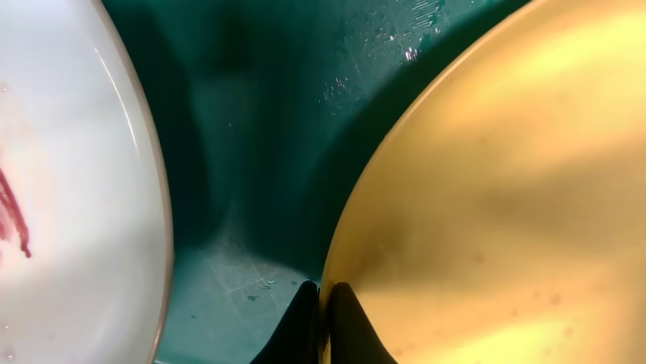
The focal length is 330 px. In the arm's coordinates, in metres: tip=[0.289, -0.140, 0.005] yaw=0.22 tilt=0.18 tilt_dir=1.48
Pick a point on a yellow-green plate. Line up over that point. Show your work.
Yellow-green plate: at (484, 182)
Spot straight below the gripper: (320, 282)
Error right in the picture ≈ 0.045 m
Error up in the picture ≈ 0.034 m
Picture right, in the arm's axes = (cos(yaw), sin(yaw)) = (cos(0.22), sin(0.22)) = (0.976, 0.218)
Picture up, in the arm's axes = (-sin(yaw), cos(yaw)) = (-0.218, 0.976)
Move = error right · picture right + error up · picture up = 0.045 · (0.976, 0.218) + 0.034 · (-0.218, 0.976) = (0.037, 0.043) m
New position = tip + move = (0.289, -0.140) + (0.037, 0.043) = (0.326, -0.097) m
Length of the move = √(0.037² + 0.043²) = 0.057 m
Lined up already (within 0.02 m)? 0.057 ≥ 0.02, so no
